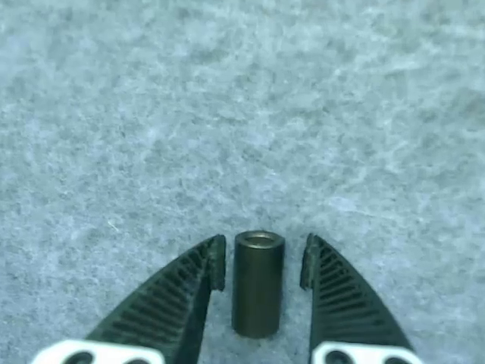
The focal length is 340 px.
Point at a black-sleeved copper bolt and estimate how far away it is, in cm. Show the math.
Position in the image: (258, 249)
Opposite edges: (255, 338), (260, 231)
Apparent size = sqrt((260 - 255)^2 + (338 - 231)^2) = 107 px
Real size: about 3.7 cm
Distance = focal length * real size / apparent size = 340 * 3.7 / 107 = 11.8 cm
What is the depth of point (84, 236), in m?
0.151
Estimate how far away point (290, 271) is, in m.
0.127
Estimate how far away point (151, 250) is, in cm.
14.3
